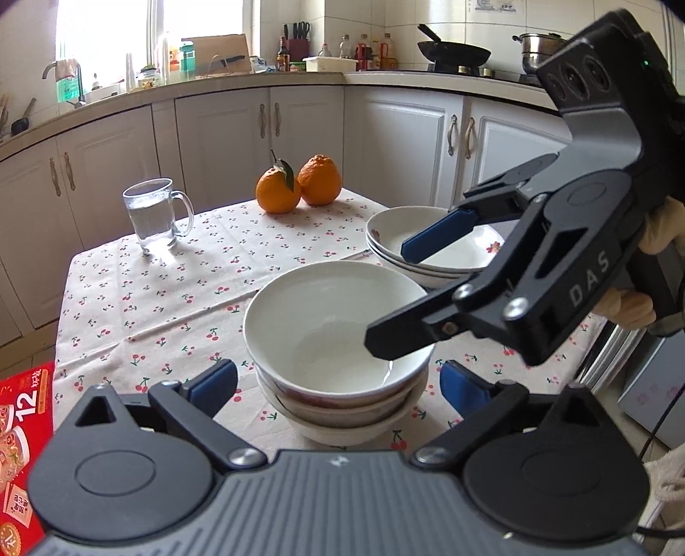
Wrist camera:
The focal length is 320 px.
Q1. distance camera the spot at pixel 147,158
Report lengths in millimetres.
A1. 925 mm

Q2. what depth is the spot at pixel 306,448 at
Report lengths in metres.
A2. 0.203 m

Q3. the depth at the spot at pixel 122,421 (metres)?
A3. 0.064 m

